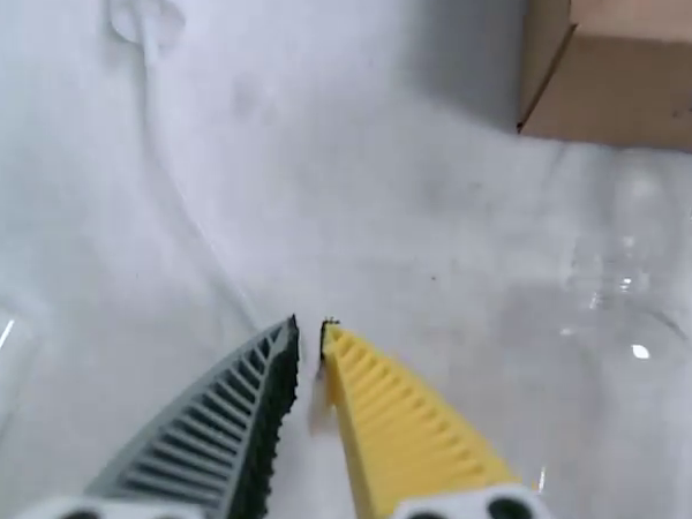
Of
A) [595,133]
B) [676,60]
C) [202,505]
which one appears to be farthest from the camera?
[595,133]

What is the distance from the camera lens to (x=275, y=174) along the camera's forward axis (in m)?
0.18

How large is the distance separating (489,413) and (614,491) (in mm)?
39

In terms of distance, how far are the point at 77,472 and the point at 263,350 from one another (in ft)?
0.28

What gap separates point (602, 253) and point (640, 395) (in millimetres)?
43

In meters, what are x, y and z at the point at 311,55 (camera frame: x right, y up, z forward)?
(-0.013, 0.075, 0.191)

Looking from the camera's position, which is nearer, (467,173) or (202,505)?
(202,505)

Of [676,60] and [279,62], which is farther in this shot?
[279,62]

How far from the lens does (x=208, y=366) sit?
0.16 meters

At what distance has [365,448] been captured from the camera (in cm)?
9.3

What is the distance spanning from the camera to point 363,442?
0.09 m

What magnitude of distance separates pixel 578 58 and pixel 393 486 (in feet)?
0.36

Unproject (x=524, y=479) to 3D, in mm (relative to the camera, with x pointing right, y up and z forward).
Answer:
(50, -62, 148)

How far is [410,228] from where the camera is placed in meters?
0.17

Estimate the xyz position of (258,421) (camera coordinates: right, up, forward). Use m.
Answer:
(-0.016, -0.030, 0.097)

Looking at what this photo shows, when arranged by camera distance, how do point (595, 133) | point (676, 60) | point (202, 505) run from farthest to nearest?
1. point (595, 133)
2. point (676, 60)
3. point (202, 505)

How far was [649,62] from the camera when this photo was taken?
12.8 cm

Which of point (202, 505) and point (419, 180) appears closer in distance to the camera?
point (202, 505)

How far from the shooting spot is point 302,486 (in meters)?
0.15

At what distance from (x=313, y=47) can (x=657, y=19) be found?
113mm

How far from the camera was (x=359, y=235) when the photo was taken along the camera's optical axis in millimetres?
172

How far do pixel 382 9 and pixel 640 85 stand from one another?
3.84 inches

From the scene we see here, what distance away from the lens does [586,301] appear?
16.1 centimetres
